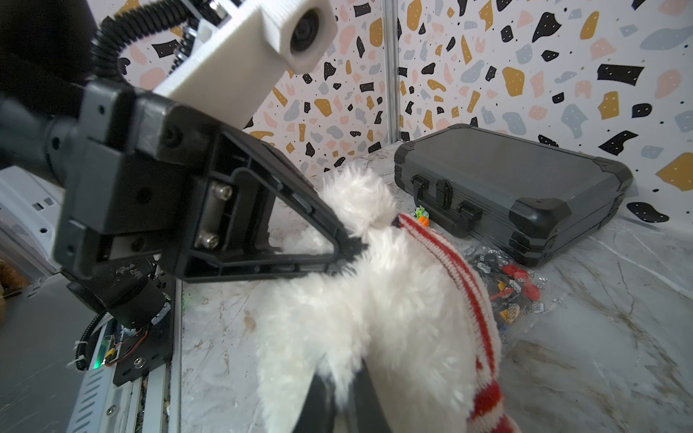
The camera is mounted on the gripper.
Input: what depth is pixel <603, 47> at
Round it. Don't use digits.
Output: Forty centimetres.
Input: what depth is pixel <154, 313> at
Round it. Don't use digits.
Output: Thirty-nine centimetres.
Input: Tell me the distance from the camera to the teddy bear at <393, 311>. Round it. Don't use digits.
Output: Nine centimetres.
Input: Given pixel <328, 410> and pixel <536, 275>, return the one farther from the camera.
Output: Pixel <536, 275>.
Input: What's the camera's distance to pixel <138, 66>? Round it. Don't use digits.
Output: Fifty-two centimetres.
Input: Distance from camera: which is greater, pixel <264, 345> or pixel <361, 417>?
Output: Pixel <264, 345>.
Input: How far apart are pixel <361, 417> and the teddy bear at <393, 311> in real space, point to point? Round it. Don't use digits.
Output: Three centimetres.
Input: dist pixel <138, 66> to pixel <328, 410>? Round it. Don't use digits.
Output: Seventy-one centimetres.
